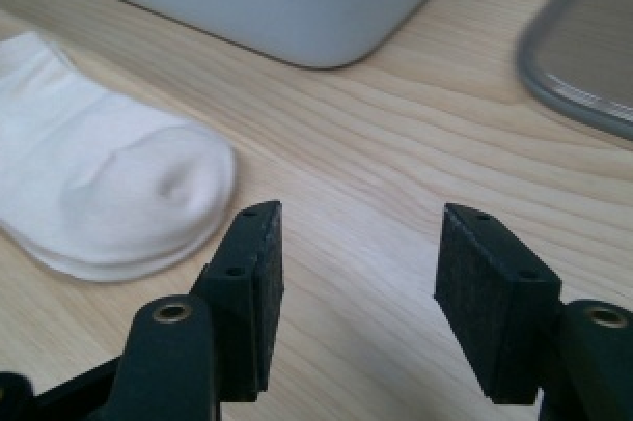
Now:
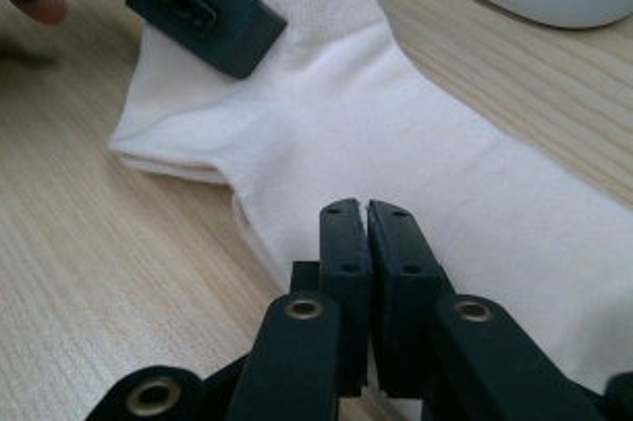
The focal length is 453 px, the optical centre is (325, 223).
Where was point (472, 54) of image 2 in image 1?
[260, 100]
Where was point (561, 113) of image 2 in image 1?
[319, 133]
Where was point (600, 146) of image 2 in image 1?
[344, 152]
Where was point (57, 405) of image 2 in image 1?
out of view
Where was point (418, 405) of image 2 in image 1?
on the gripper
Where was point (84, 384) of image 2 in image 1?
out of view
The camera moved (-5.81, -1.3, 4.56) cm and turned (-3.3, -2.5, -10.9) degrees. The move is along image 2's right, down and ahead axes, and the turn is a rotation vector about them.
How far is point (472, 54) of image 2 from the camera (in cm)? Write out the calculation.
Same point in image 1: (260, 100)
Lens distortion: small
Corrected for the turn = (260, 100) rotated by (3.3, 2.5, 10.9) degrees = (306, 64)
Shift in x = 306 - 472 = -166 px
Pixels from centre = 306 - 325 = -19 px
Depth = (focal length × move right - pixels from centre × move ahead) / shift = (453 × (-5.81) - (-19) × 4.56) / (-166) = (-2631.93 - (-86.64)) / (-166) = -2545.29 / (-166) = 15.3 cm
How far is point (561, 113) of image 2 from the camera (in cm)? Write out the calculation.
Same point in image 1: (319, 133)
Lens distortion: small
Corrected for the turn = (319, 133) rotated by (3.3, 2.5, 10.9) degrees = (359, 108)
Shift in x = 359 - 561 = -202 px
Pixels from centre = 359 - 325 = 34 px
Depth = (focal length × move right - pixels from centre × move ahead) / shift = (453 × (-5.81) - 34 × 4.56) / (-202) = (-2631.93 - 155.04) / (-202) = -2786.97 / (-202) = 13.8 cm
